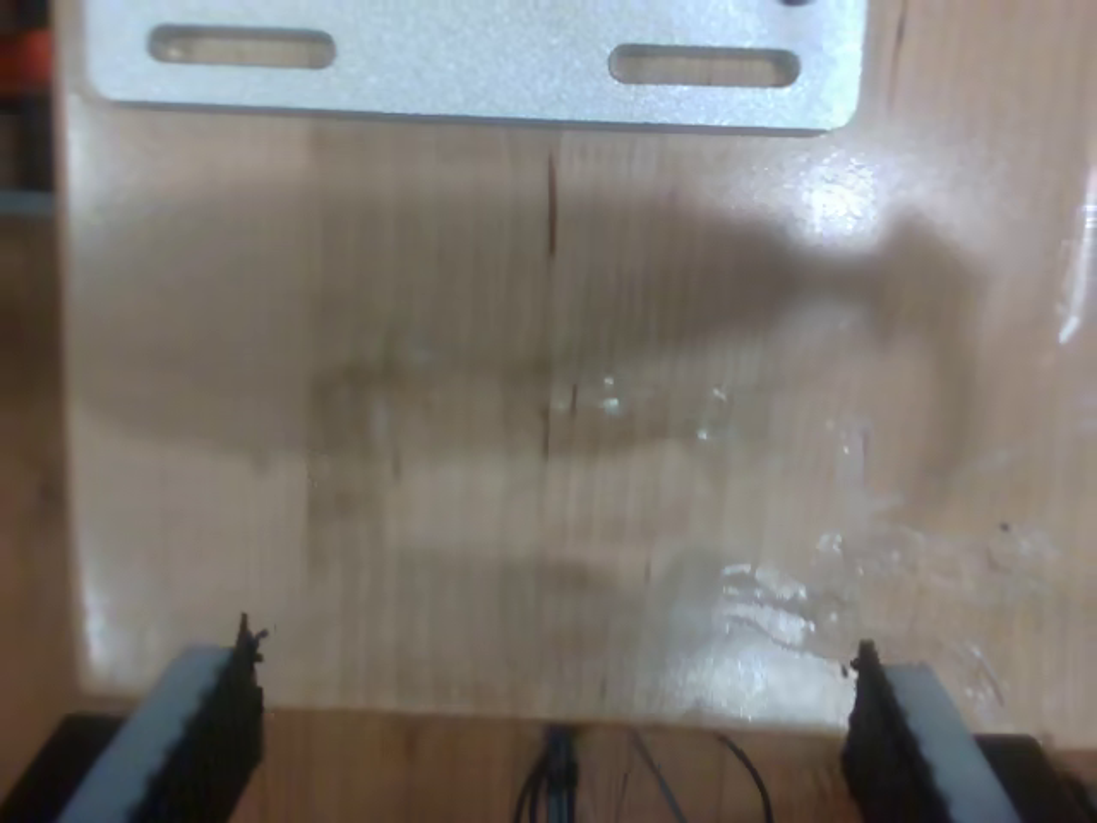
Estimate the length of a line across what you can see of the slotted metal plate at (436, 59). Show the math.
Physical size ≈ 12.4 cm
Edges: (89, 66), (861, 66)
Size in pixels = 861 - 89 = 772 px
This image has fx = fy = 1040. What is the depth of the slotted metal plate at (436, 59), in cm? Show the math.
Depth = focal length * physical size / size in pixels = 1040 * 12.4 / 772 = 16.7 cm
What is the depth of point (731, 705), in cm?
19.6
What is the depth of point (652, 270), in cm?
18.1
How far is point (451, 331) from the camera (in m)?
0.184
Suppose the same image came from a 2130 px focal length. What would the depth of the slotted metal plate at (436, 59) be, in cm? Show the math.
Depth = focal length * physical size / size in pixels = 2130 * 12.4 / 772 = 34.2 cm
